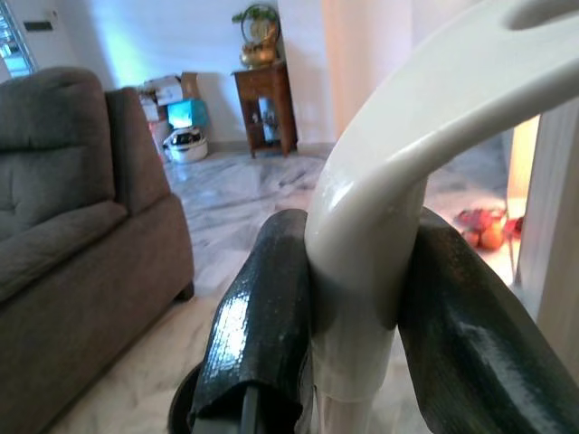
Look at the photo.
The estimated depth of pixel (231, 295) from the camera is 6.5 centimetres.
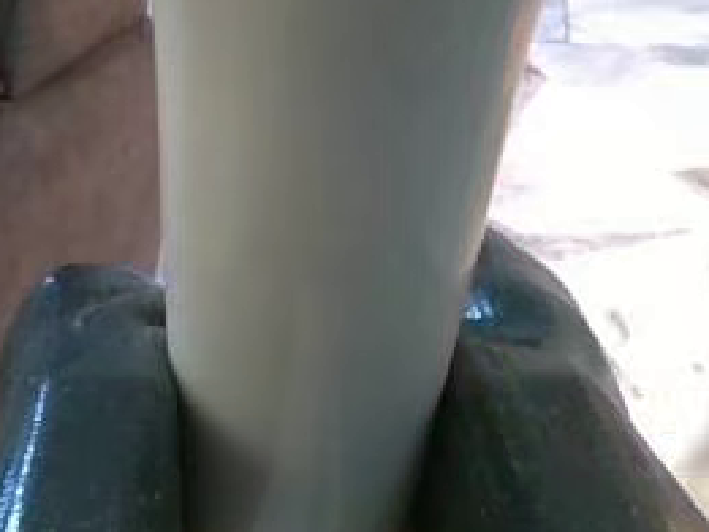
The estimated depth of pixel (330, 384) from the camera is 7.3 centimetres.
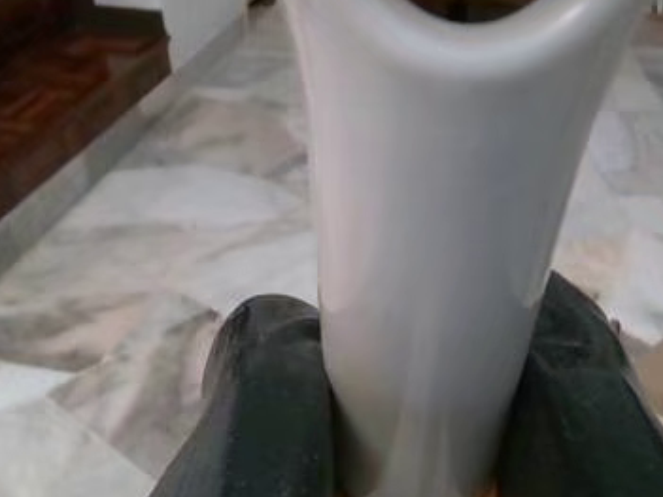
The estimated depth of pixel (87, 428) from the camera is 110.8 centimetres.
